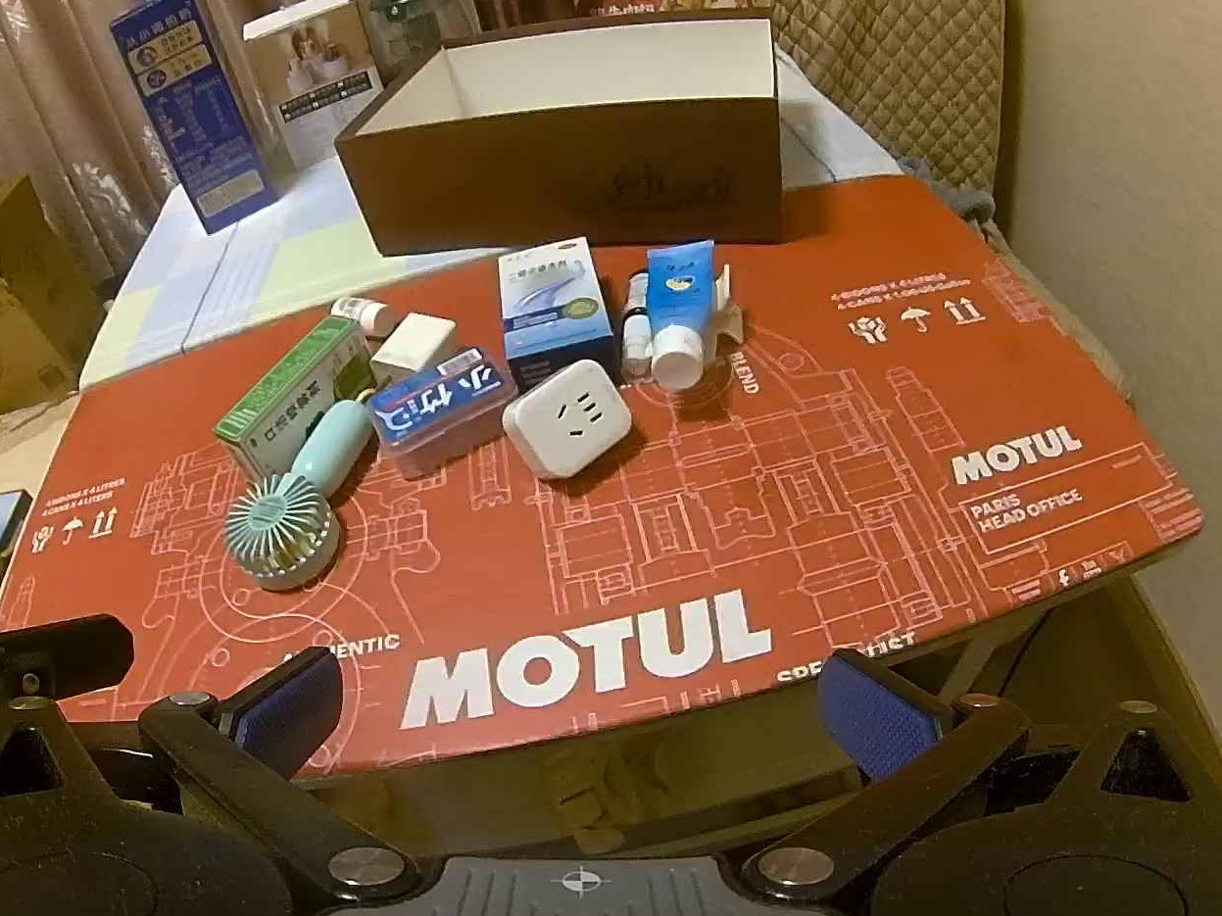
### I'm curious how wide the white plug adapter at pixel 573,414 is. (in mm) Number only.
63

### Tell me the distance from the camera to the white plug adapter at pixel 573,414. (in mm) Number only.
390

